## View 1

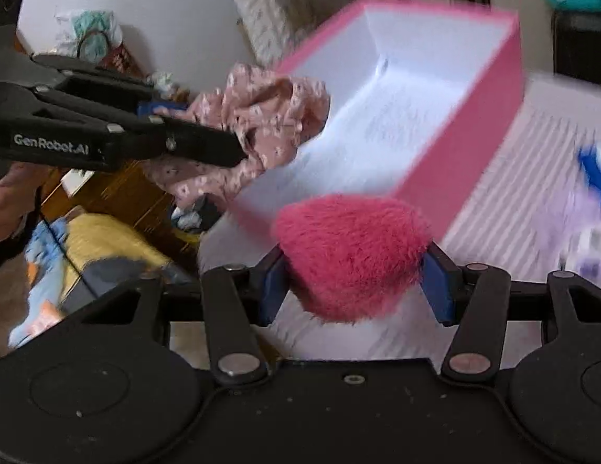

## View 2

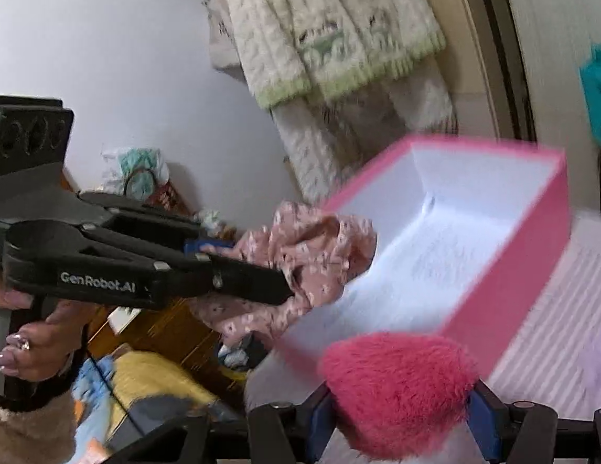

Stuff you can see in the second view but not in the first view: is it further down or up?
up
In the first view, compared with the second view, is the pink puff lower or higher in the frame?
higher
